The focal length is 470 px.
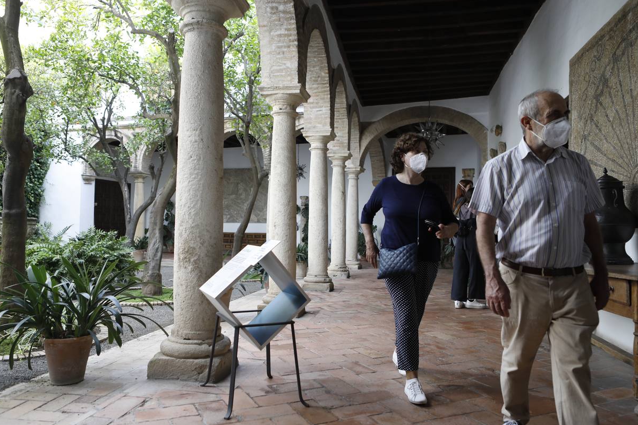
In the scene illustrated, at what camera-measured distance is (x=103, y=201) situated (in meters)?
20.7

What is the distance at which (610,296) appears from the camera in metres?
3.02

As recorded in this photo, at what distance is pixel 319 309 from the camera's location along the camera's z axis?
620cm

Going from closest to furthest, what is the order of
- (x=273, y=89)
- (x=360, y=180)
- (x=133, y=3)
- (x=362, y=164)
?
(x=273, y=89) < (x=133, y=3) < (x=362, y=164) < (x=360, y=180)

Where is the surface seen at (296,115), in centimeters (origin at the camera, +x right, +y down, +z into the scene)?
(-28, -119, 582)

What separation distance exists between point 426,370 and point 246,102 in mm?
8700

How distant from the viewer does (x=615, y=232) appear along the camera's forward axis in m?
3.59

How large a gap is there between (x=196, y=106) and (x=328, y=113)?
4.71 meters

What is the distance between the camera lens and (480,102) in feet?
39.2

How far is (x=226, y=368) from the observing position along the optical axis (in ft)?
10.8

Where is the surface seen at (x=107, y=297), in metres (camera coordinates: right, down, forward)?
(-1.48, 0.60, 3.30)

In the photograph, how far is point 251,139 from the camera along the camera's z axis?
18956 millimetres

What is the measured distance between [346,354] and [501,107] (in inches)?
312

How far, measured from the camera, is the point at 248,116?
398 inches

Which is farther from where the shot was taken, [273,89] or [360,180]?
[360,180]

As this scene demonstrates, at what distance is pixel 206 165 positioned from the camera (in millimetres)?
3313

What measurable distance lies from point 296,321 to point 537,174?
3.70 m

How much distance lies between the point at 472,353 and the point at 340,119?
6.77m

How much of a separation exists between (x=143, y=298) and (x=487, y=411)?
97.2 inches

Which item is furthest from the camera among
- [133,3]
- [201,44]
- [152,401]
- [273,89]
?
[133,3]

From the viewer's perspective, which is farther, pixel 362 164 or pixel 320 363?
pixel 362 164

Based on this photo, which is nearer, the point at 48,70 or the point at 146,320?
the point at 146,320

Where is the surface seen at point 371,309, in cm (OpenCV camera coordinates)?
(68, 128, 627)
